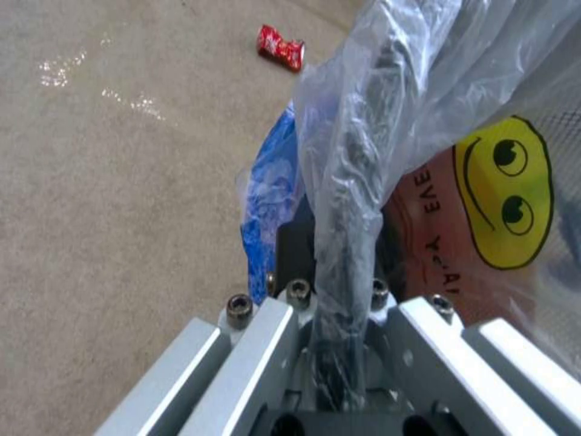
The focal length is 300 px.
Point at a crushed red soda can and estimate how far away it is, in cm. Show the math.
Position in the image: (271, 44)
Endpoints: (257, 37), (302, 58)
Apparent span = √((302 − 257)² + (58 − 37)²) = 50 px
True span ≈ 12.2 cm
Depth = focal length × true span ÷ apparent span = 300 × 12.2 ÷ 50 = 73.2 cm
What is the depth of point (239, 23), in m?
0.82
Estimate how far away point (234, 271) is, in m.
0.46
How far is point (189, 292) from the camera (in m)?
0.42
